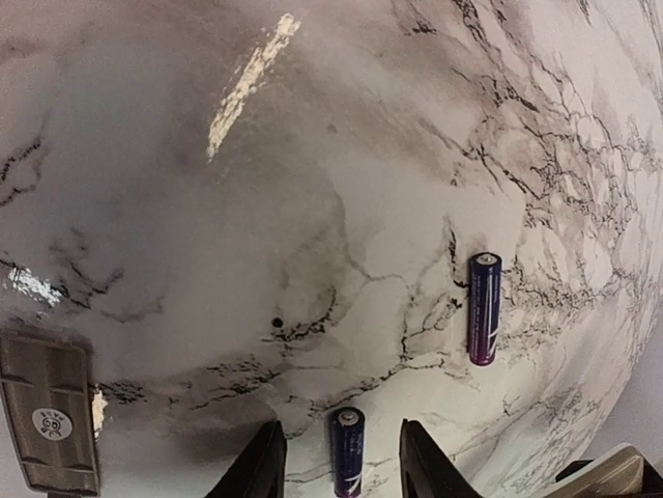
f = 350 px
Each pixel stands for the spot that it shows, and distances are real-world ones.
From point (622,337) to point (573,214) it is 0.248 m.
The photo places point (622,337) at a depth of 0.271 m.
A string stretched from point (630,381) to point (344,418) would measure 0.622 m.
